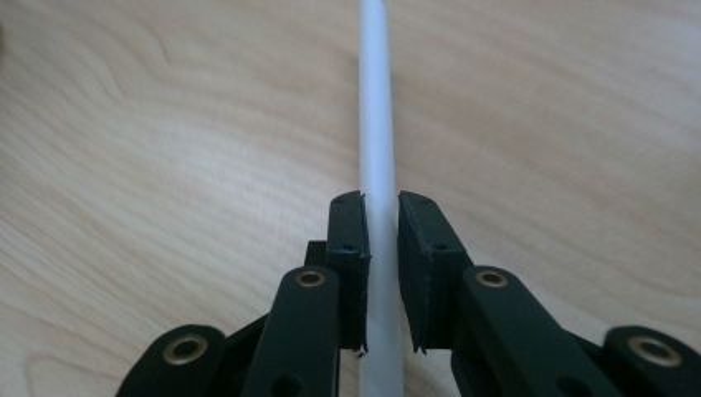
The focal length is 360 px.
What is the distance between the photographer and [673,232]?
0.126 meters

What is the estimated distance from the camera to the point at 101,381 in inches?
4.46

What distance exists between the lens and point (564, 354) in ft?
0.164

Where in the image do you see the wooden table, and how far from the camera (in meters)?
(149, 166), 0.145 meters

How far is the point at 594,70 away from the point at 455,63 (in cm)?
6.0

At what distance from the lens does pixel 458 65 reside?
0.160 metres

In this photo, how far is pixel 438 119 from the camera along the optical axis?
0.149 metres

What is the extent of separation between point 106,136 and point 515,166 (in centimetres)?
16.9

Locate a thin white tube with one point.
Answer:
(374, 100)

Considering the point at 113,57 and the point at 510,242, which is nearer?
the point at 510,242

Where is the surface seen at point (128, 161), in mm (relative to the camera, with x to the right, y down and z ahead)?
(-91, -15, 147)

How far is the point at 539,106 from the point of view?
0.491 ft

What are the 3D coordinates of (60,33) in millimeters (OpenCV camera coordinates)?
(-146, -83, 180)

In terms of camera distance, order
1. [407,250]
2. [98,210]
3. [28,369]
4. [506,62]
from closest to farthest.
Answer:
[407,250] → [28,369] → [98,210] → [506,62]

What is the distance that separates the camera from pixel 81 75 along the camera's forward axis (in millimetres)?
168

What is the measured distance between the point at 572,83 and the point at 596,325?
0.100 metres

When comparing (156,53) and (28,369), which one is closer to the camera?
(28,369)

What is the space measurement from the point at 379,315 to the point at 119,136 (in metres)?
0.135

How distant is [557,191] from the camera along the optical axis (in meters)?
0.134
